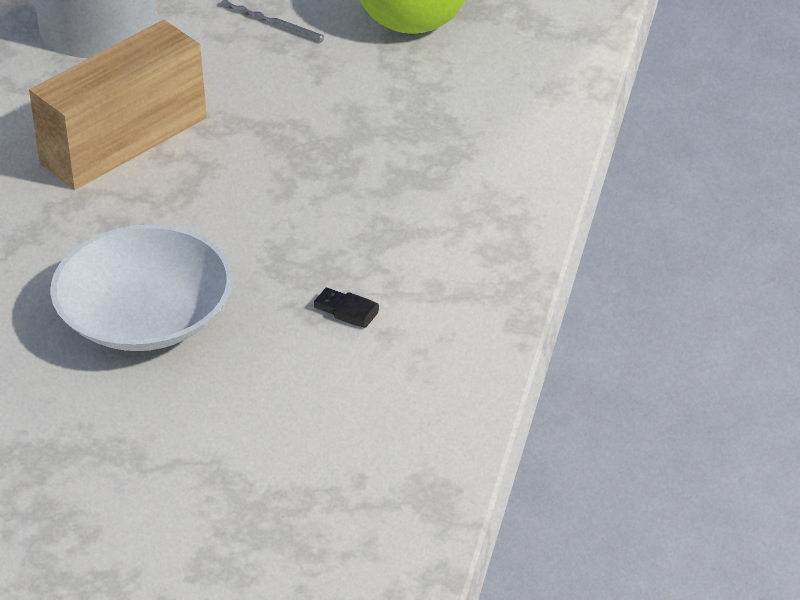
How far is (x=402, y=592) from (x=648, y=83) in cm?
141.4

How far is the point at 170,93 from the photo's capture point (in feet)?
4.790

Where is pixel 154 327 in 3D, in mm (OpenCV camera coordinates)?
(-119, 13, 1359)

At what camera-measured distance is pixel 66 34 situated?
152.5 cm

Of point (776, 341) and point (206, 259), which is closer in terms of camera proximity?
point (206, 259)

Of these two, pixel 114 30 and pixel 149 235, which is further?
pixel 114 30

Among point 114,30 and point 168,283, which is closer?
point 168,283

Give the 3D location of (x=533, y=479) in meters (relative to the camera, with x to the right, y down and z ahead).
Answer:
(0.105, 0.141, 2.206)

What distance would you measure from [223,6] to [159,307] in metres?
0.256

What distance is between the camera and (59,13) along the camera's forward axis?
1517 mm

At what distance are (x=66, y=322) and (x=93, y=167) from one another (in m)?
0.136

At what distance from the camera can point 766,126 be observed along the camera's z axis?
2.534 m

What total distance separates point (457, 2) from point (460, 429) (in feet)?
1.004

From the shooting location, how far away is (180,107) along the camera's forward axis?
4.825 feet

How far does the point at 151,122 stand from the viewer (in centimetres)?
146.1

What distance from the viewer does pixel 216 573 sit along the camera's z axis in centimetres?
124.2

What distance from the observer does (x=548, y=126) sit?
1476 mm
